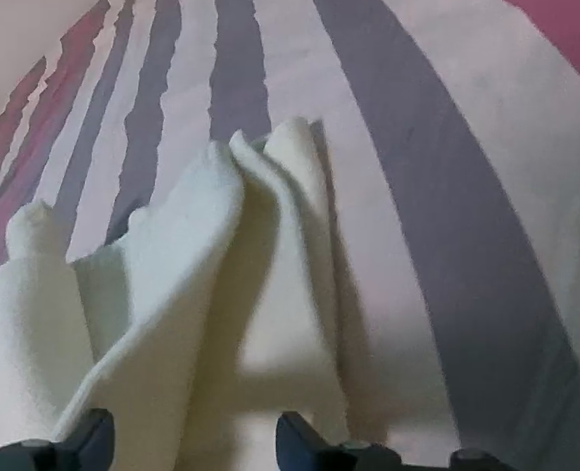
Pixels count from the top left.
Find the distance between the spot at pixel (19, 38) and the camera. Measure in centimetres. 101.2
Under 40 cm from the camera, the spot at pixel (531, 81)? Yep.
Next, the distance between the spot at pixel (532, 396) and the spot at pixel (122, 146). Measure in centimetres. 39.7
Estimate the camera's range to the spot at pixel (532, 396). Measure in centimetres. 15.1
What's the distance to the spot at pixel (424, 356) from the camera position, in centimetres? 18.1
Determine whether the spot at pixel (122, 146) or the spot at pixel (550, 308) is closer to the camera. spot at pixel (550, 308)
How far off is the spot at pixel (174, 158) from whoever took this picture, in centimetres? 36.9
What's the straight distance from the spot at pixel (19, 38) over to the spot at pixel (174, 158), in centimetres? 91.8
